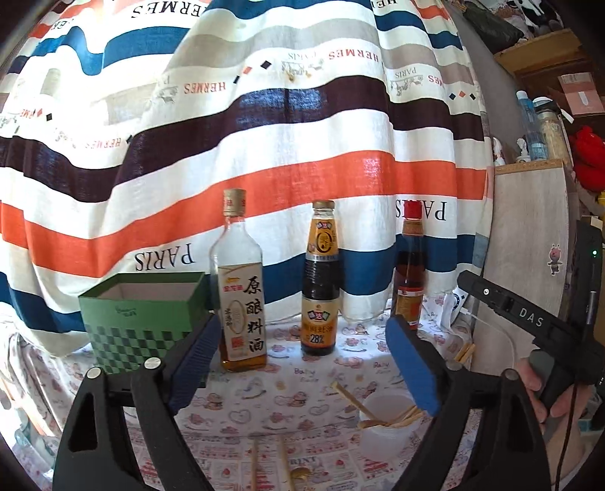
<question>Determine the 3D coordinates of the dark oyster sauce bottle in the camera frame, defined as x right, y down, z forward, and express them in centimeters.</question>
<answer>(2.7, 4.0, 33.9)</answer>
